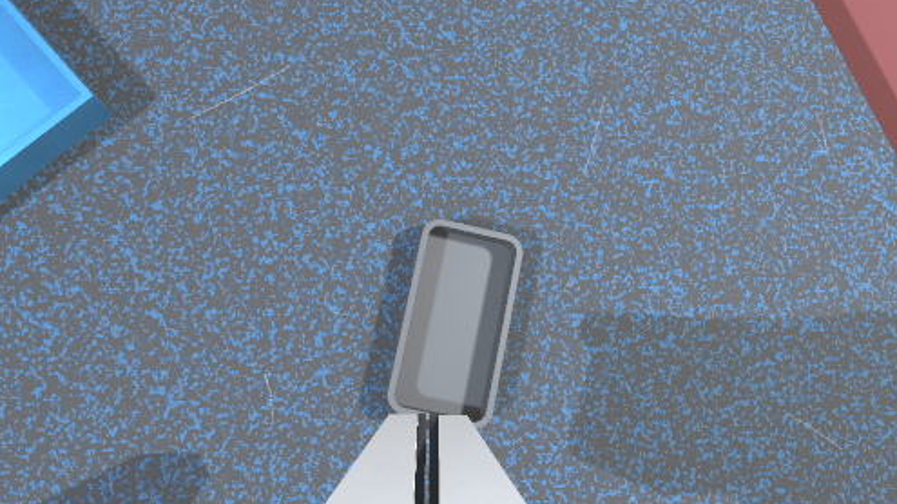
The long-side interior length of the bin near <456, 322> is 60 mm.
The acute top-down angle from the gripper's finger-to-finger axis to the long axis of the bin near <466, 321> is 79°.
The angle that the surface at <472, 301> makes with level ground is 0°.
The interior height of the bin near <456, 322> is 11 mm.
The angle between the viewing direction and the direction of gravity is 10°.
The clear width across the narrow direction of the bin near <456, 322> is 30 mm.
